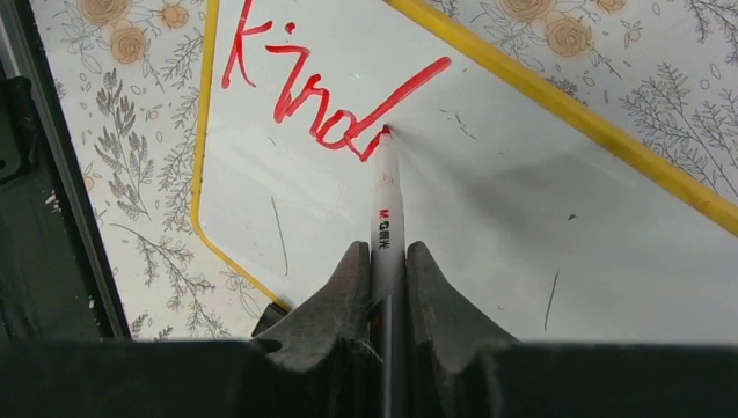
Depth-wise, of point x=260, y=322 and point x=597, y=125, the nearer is point x=597, y=125.
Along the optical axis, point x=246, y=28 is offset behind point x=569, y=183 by 1.7 inches.
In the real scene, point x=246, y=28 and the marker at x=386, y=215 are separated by 4.3 inches, point to point.
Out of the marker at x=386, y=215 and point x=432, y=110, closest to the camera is the marker at x=386, y=215.
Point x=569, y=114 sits 5.9 inches from the camera.
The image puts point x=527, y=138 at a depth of 6.4 inches.
